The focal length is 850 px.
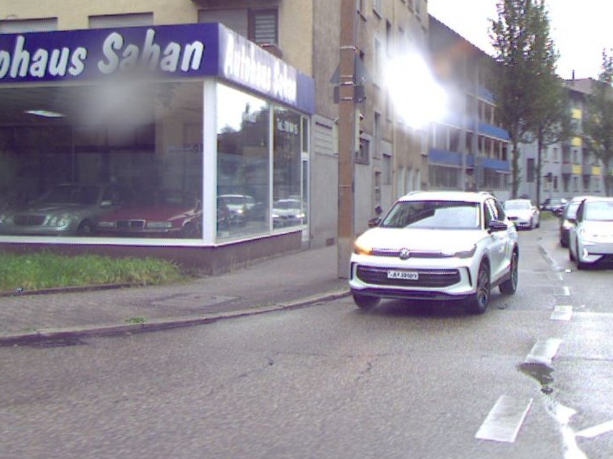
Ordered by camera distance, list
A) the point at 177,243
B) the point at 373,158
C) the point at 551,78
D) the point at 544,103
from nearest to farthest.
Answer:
the point at 177,243 < the point at 373,158 < the point at 544,103 < the point at 551,78

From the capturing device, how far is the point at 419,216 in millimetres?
12741

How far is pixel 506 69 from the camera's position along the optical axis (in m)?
54.5

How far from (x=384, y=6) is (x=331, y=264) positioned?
22750 millimetres

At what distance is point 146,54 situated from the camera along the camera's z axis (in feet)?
50.7

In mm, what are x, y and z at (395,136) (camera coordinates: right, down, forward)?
(4147, -4237, 39982)

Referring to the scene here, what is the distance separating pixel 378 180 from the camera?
115ft

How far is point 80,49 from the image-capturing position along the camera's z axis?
51.6 feet

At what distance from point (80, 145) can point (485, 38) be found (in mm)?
36143

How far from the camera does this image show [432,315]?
38.0 ft

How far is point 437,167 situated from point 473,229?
149 feet

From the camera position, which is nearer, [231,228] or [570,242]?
[231,228]

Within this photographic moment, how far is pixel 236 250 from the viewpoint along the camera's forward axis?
56.6 feet

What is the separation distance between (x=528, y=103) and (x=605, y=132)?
29555 millimetres

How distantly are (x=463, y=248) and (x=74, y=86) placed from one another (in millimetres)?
10362

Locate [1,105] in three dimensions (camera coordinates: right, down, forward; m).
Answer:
(-8.41, -3.29, 23.16)

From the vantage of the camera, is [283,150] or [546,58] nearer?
[283,150]

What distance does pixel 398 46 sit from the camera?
40956mm

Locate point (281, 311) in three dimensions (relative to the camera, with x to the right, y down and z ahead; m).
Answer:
(-0.32, 0.98, 10.77)

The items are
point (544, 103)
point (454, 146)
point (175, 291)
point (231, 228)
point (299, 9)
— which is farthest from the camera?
point (454, 146)

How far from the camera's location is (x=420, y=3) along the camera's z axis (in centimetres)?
4606

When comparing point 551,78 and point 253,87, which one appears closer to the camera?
point 253,87

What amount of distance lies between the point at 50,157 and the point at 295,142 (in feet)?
24.6
